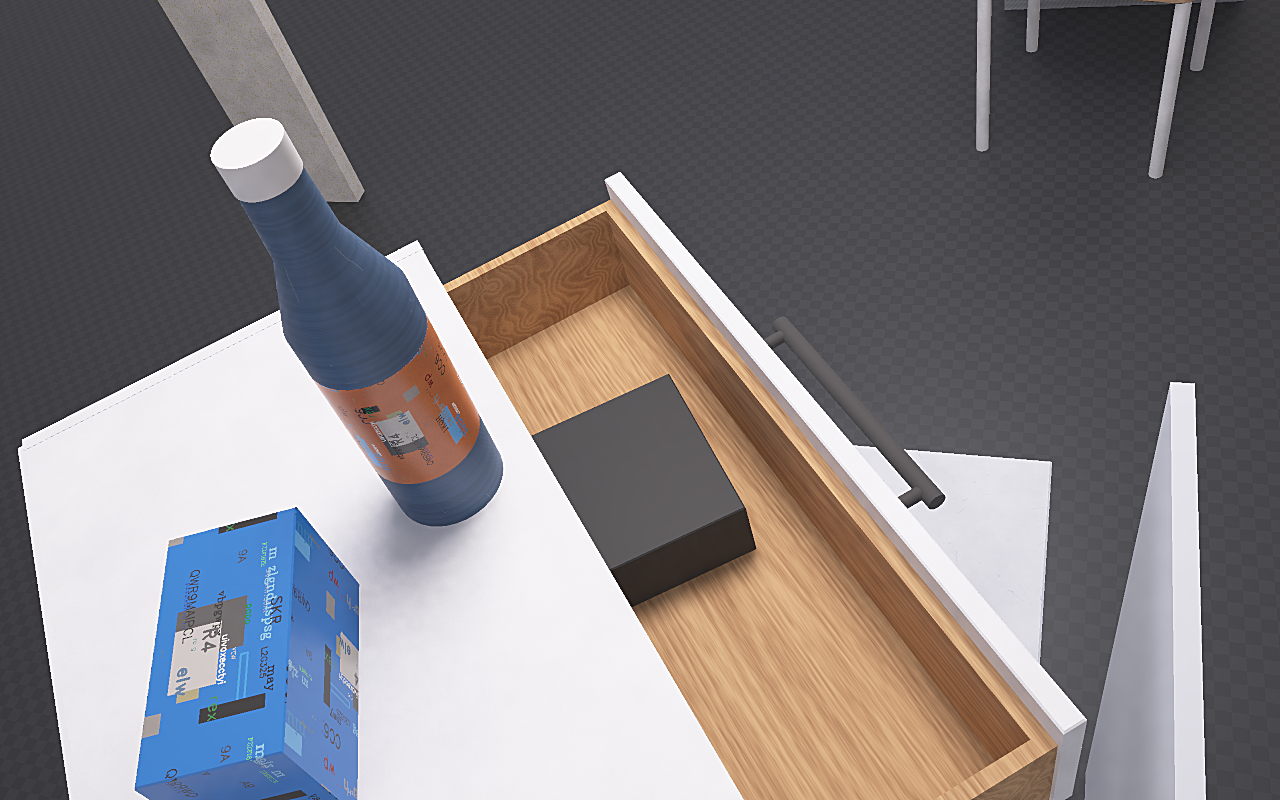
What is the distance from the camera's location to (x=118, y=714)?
57.2 centimetres

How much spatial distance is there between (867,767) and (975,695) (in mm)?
73

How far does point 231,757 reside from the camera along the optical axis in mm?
458

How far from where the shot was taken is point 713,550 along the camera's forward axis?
25.68 inches

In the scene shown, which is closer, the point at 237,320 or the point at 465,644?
the point at 465,644

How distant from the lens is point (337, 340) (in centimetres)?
49.2

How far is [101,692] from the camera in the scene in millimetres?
582

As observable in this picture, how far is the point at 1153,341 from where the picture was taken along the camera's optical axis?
2.231m

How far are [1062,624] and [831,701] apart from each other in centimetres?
146.4

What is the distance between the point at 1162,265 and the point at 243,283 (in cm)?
216.8

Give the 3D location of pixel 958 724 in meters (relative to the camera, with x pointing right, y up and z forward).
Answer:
(0.161, -0.164, 0.580)

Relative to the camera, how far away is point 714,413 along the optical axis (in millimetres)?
738

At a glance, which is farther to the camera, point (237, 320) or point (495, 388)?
point (237, 320)

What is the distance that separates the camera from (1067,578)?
196.6 centimetres

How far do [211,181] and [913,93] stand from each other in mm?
1946

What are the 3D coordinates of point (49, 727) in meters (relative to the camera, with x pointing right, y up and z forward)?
(-1.145, -0.635, 2.229)

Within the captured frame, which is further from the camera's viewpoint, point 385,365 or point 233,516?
point 233,516
